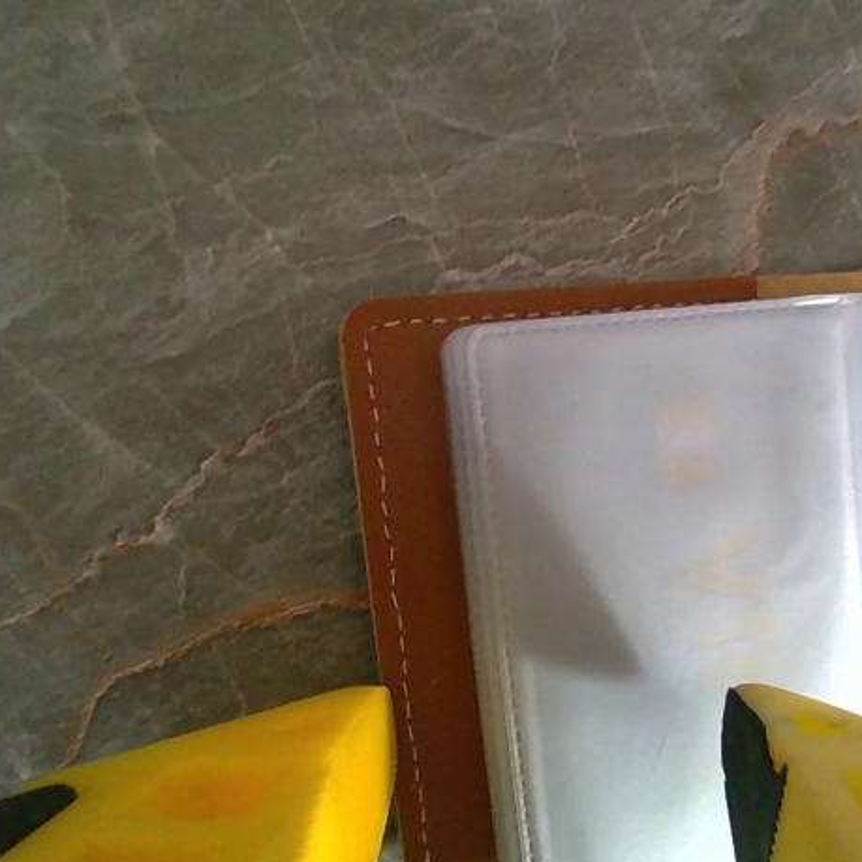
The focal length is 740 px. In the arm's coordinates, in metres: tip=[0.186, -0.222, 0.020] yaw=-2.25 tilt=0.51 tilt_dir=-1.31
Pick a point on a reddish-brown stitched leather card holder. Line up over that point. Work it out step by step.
Reddish-brown stitched leather card holder: pixel (408, 564)
Going straight down, the gripper lands at: (548, 725)
Offset right in the picture ≈ -0.016 m
Offset up in the picture ≈ 0.021 m
Picture right, in the arm's axes = (cos(yaw), sin(yaw)) = (cos(-2.25), sin(-2.25)) = (-0.628, -0.778)
Picture up, in the arm's axes = (-sin(yaw), cos(yaw)) = (0.778, -0.628)
Move = offset right × picture right + offset up × picture up = -0.016 × (-0.628, -0.778) + 0.021 × (0.778, -0.628) = (0.026, -0.001) m
New position = tip + move = (0.186, -0.222) + (0.026, -0.001) = (0.212, -0.223) m
Length of the move = √(0.026² + (-0.001)²) = 0.026 m
Lined up to begin with (within 0.02 m)? 0.026 ≥ 0.02, so no
